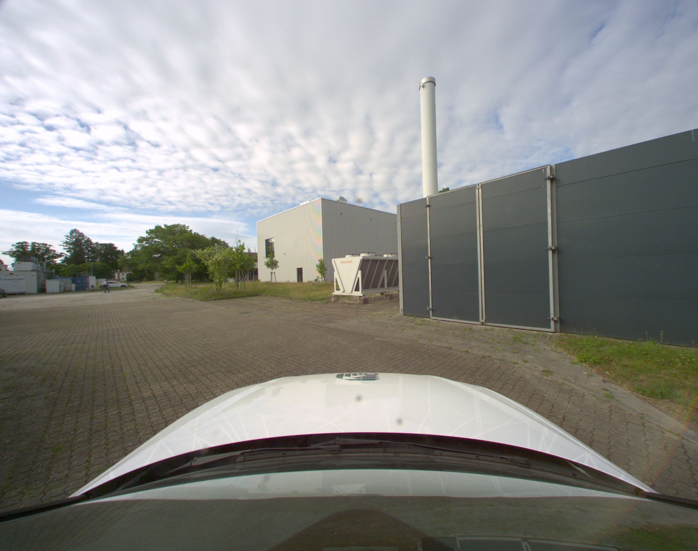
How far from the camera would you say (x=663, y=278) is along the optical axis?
4.76 metres

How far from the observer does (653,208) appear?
482 centimetres

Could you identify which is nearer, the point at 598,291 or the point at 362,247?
the point at 598,291

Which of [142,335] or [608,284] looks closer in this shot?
[608,284]

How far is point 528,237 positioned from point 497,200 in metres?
1.19

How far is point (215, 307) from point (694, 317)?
1825 centimetres

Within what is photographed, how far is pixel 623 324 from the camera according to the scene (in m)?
5.14

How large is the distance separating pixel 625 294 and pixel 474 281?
284 centimetres

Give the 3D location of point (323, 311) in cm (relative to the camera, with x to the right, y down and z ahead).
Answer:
(-141, 167, 1189)

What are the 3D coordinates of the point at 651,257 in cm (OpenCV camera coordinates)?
(553, -30, 486)

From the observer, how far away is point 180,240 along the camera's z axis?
224 feet

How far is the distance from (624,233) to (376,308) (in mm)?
8273

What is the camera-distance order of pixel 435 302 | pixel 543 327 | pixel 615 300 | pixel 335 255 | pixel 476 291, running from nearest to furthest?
pixel 615 300 < pixel 543 327 < pixel 476 291 < pixel 435 302 < pixel 335 255

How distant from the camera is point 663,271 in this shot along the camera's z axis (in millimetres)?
4768

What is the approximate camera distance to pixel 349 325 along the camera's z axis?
814cm

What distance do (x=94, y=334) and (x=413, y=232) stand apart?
10834mm

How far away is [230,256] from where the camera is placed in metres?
22.7

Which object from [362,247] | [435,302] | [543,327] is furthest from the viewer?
[362,247]

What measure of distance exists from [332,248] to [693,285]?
1670 inches

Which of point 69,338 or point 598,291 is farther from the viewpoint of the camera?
point 69,338

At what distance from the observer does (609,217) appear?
17.1ft

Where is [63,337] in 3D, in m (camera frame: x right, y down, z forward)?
(-9.01, 1.95, 8.10)

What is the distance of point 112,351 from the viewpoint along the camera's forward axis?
6.17m
